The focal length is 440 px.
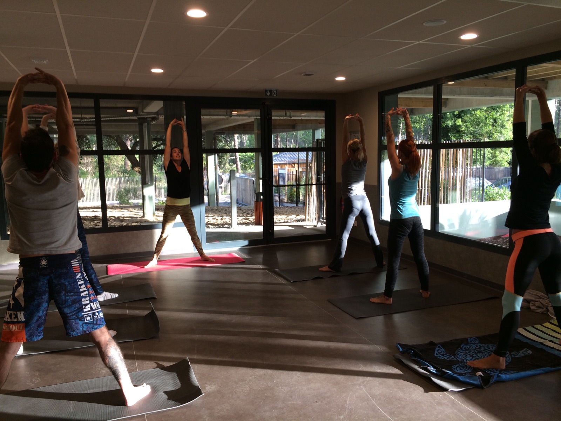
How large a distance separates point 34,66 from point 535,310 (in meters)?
5.44

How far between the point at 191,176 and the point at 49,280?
4322 millimetres

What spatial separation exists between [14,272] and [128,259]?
1384mm

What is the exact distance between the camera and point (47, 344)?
332 centimetres

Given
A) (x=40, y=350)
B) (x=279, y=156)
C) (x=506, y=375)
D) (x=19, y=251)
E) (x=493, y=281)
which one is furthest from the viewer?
(x=279, y=156)

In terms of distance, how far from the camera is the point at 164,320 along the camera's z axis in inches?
150

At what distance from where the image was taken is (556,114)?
13.0ft

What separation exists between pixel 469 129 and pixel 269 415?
3.87m

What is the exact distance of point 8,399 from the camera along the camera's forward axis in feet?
8.54

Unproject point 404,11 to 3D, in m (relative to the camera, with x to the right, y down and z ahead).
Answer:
(0.87, -1.39, 3.06)

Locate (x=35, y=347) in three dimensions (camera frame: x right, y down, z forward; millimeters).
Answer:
(-1838, 1025, 3279)

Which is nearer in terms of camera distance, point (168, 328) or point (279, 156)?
point (168, 328)

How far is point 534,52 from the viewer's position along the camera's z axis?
411cm

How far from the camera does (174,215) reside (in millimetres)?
5648

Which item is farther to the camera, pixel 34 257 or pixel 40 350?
pixel 40 350

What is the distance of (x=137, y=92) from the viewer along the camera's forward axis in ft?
20.1

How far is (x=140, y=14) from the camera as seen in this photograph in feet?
9.86

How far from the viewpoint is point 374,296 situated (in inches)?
170

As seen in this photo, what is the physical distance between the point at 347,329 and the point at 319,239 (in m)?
3.87

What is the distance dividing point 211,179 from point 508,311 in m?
4.84

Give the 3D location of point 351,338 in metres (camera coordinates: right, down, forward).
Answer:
(0.54, 0.99, 3.37)

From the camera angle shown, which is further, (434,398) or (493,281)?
(493,281)

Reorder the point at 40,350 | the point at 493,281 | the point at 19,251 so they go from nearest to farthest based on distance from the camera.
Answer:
the point at 19,251 < the point at 40,350 < the point at 493,281
